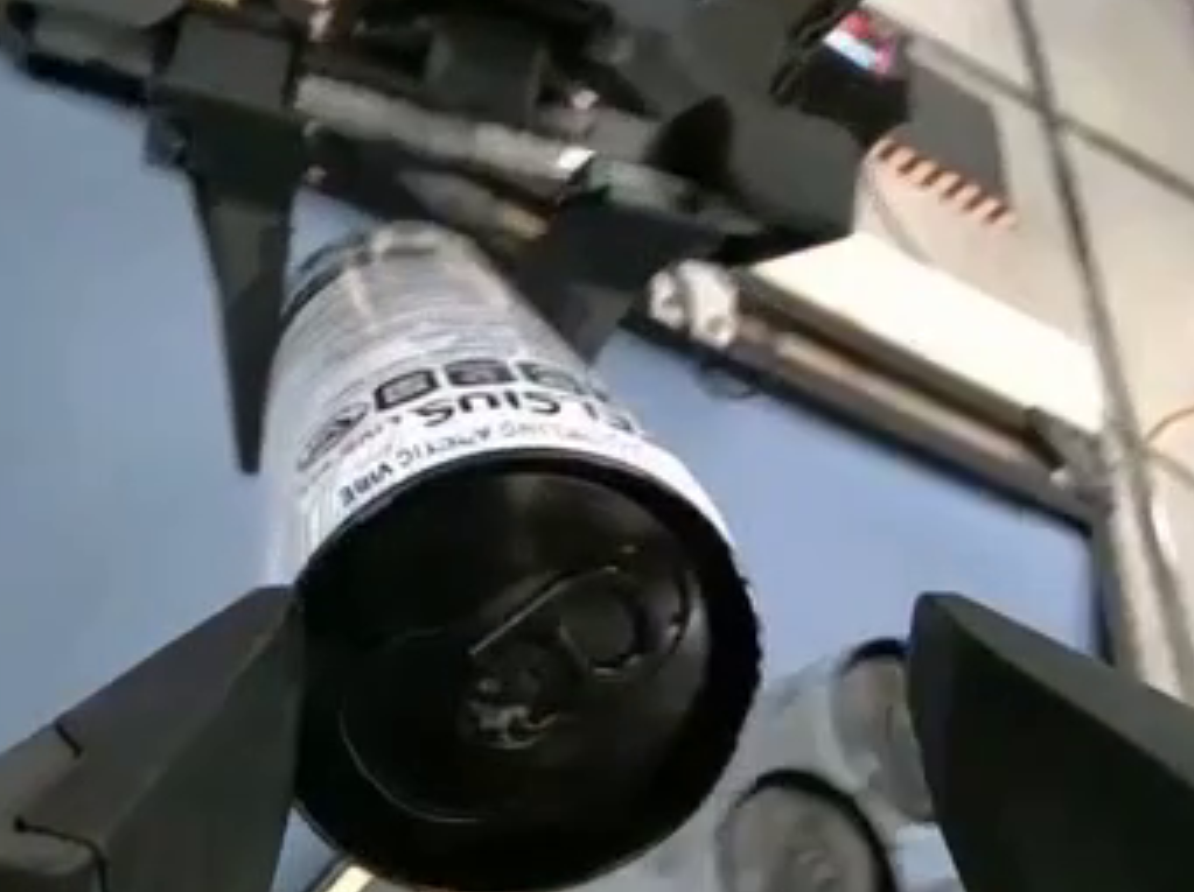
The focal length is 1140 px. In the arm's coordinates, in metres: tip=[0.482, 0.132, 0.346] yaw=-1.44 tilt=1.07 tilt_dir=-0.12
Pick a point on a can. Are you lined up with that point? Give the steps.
Can: pixel (509, 561)
Going straight down, the gripper lands at: (556, 710)
Gap right in the picture ~ -0.009 m
Gap up in the picture ~ 0.012 m
Picture right, in the arm's axes = (cos(yaw), sin(yaw)) = (cos(-1.44), sin(-1.44)) = (0.130, -0.991)
Picture up, in the arm's axes = (-sin(yaw), cos(yaw)) = (0.991, 0.130)
Move = gap right * picture right + gap up * picture up = -0.009 * (0.130, -0.991) + 0.012 * (0.991, 0.130) = (0.011, 0.010) m
Target = tip + move = (0.482, 0.132) + (0.011, 0.010) = (0.493, 0.142) m
Distance to move = sqrt(0.011**2 + 0.010**2) = 0.015 m
Lined up (within 0.02 m)? 0.015 < 0.02, so yes
